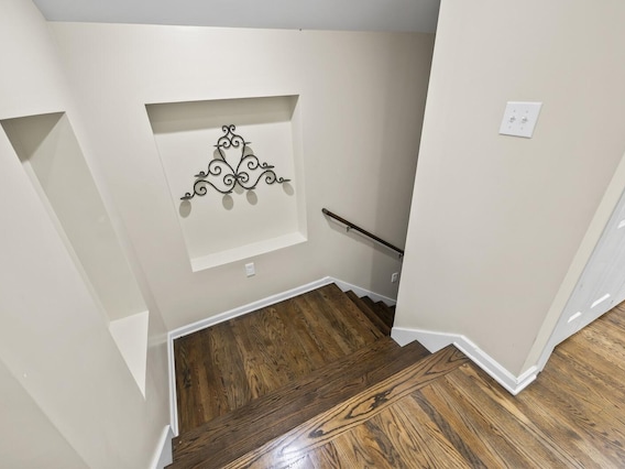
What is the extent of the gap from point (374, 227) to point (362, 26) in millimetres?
1564

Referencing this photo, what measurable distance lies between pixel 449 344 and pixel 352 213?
1.26 metres

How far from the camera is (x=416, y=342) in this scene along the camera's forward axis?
1862 mm

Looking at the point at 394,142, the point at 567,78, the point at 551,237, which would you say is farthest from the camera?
the point at 394,142

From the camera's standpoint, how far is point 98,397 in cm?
83

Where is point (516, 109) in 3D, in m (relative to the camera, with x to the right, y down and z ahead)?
(0.72, -0.44, 1.02)

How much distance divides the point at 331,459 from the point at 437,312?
3.16 ft

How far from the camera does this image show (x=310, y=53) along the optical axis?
5.86ft

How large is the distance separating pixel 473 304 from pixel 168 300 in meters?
1.94

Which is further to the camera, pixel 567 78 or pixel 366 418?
pixel 366 418

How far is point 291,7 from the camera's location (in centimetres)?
150

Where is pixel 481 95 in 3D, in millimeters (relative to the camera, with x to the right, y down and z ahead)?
(656, -543, 1124)

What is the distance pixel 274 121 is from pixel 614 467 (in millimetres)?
2345

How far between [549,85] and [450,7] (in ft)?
1.67

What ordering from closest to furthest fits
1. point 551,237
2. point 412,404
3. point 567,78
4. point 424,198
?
point 567,78 < point 551,237 < point 412,404 < point 424,198

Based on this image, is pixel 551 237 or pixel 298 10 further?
pixel 298 10

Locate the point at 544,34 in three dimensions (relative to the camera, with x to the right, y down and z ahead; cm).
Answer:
(73, -63, 91)

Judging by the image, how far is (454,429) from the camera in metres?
1.19

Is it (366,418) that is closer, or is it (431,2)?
(366,418)

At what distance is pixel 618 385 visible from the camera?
136 centimetres

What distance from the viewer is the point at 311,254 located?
2.51m

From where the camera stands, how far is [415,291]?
1.78m

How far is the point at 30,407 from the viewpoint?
1.84 ft
